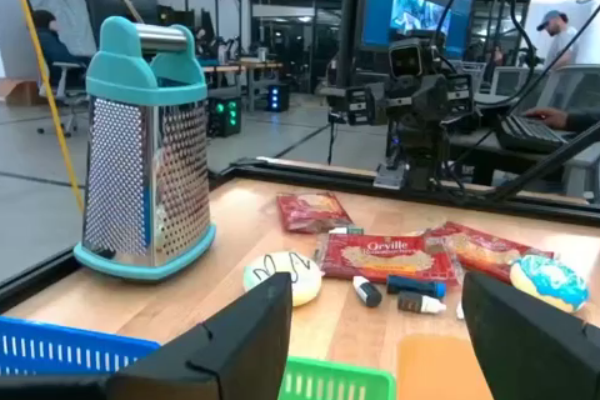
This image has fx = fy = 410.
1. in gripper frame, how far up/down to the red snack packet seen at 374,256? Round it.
down: 17 centimetres
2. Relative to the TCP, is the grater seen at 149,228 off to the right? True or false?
false
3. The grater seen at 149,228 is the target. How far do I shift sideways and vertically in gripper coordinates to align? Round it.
left: 20 centimetres, down: 10 centimetres
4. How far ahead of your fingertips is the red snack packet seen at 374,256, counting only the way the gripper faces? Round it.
37 centimetres
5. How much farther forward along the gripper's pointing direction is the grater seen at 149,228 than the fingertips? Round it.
28 centimetres
